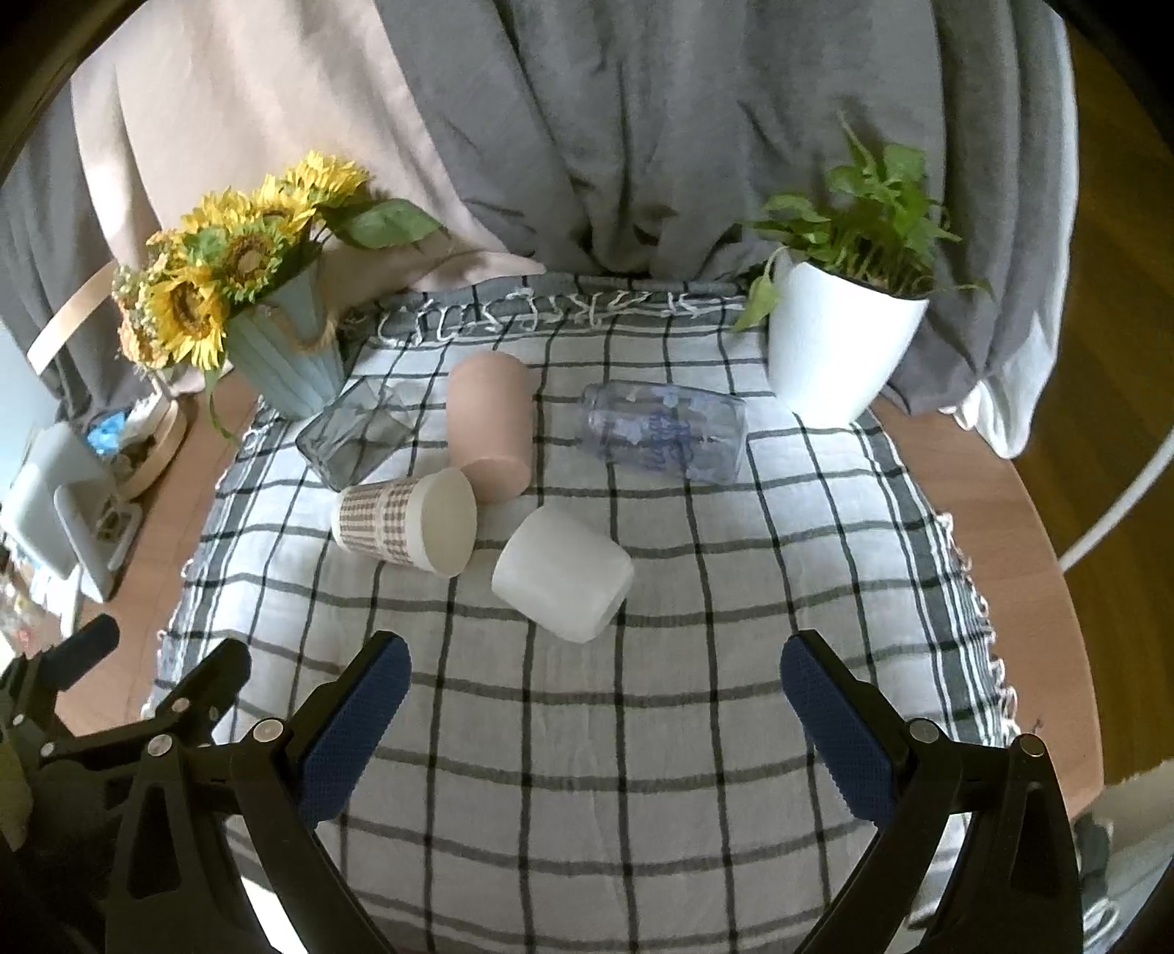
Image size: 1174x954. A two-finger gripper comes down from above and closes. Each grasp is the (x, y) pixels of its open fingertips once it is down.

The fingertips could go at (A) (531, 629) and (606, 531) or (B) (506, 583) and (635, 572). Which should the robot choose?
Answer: A

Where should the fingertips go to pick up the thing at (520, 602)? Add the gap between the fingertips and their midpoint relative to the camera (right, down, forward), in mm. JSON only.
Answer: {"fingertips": [[527, 625], [590, 523]], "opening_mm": 76, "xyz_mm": [-19, 40, 266]}

